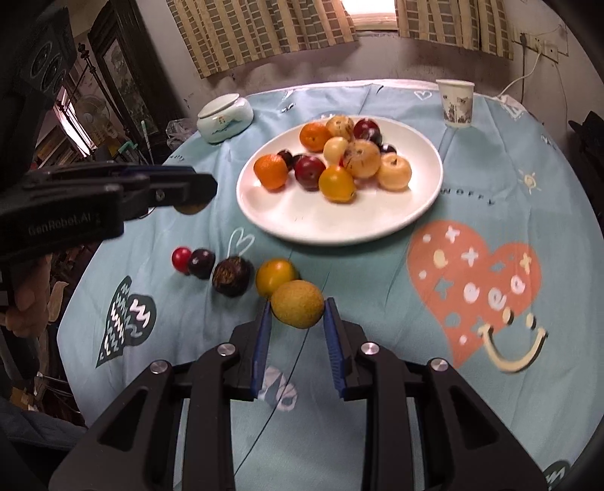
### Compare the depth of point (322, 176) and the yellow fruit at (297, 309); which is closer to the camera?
The nearer one is the yellow fruit at (297, 309).

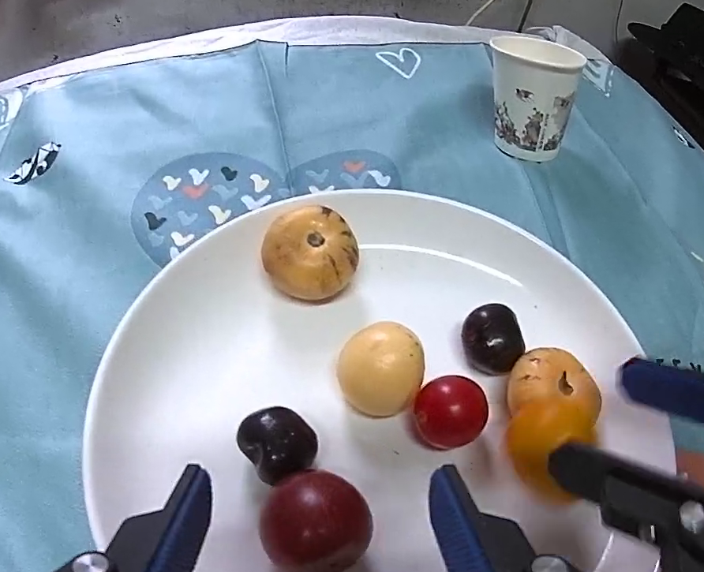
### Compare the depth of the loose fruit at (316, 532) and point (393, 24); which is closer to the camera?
The nearer one is the loose fruit at (316, 532).

